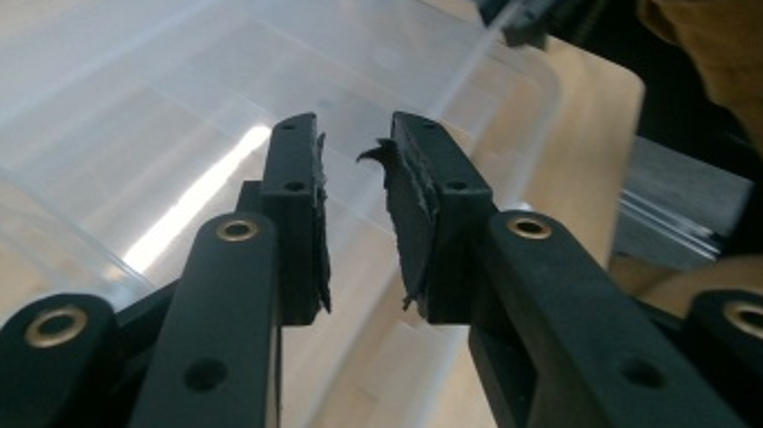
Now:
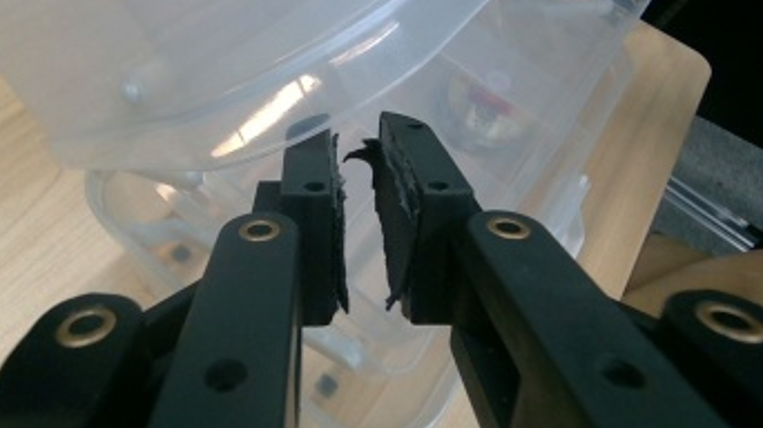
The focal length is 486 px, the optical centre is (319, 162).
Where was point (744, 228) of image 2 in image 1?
[707, 236]
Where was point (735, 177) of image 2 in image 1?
[689, 187]
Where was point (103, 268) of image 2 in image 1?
hidden
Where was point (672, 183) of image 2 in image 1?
[630, 199]
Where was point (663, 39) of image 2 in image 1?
[586, 61]
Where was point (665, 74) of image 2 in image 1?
[600, 93]
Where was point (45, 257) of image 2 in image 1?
out of view
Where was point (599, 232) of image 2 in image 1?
hidden
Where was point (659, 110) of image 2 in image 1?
[599, 128]
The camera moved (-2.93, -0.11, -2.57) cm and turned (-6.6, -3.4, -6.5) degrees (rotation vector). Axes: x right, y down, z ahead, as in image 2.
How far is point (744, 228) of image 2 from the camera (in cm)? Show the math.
In image 1: (707, 236)
Lens distortion: small
With the camera's turn undone = (707, 236) rotated by (6.6, 3.4, 6.5) degrees = (741, 228)
Disparity in x = 741 - 744 = -3 px, too small to triangulate
Depth: about 118.0 cm
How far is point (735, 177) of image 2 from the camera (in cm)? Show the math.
In image 1: (689, 187)
Lens distortion: small
With the camera's turn undone = (689, 187) rotated by (6.6, 3.4, 6.5) degrees = (733, 176)
Disparity in x = 733 - 735 = -2 px, too small to triangulate
Depth: about 126.4 cm
